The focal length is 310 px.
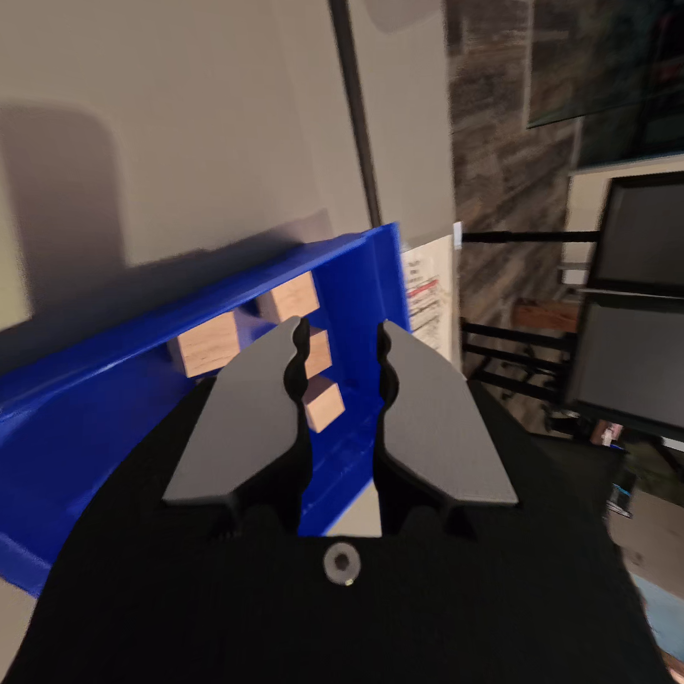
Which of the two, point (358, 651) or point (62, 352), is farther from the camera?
point (62, 352)

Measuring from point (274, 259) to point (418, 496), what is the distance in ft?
0.805

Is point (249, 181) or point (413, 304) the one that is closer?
point (249, 181)

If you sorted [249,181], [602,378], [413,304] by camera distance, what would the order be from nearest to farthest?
[249,181] → [413,304] → [602,378]

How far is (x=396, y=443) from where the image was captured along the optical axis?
7.3 centimetres

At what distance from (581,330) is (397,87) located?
1.788 ft

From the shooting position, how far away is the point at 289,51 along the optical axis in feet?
0.820

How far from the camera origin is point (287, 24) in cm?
24.5

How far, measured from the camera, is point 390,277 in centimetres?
25.5

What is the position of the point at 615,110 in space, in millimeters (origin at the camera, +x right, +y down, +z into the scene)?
(3017, -2548, 3434)

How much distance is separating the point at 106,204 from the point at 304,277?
0.446ft

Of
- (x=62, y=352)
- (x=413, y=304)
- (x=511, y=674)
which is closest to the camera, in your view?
(x=511, y=674)

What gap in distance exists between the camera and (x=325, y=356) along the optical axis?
0.297 m

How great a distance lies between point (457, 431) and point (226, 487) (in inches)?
2.13

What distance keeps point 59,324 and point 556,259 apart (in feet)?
13.460

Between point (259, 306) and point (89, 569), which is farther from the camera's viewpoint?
point (259, 306)

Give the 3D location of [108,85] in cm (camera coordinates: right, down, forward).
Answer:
(-13.6, -15.0, 18.5)

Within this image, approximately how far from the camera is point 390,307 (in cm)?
27.3

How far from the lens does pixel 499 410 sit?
0.270 feet

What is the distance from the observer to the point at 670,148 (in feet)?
10.688

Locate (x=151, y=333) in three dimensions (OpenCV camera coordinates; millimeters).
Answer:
(-90, -4, 147)

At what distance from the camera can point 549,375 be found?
3128 mm

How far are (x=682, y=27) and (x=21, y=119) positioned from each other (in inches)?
252.14
